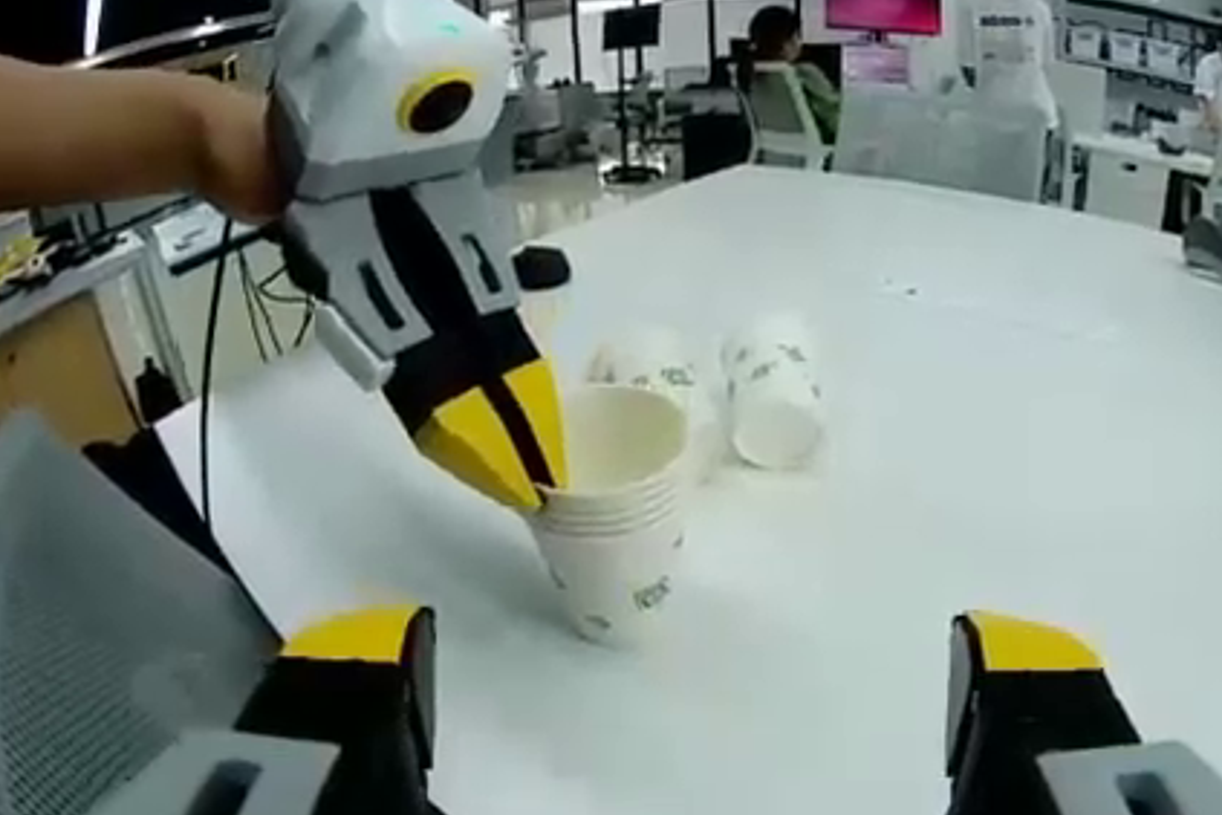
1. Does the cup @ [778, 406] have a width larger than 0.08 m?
nope
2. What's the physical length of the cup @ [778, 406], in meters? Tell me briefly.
0.10 m end to end.
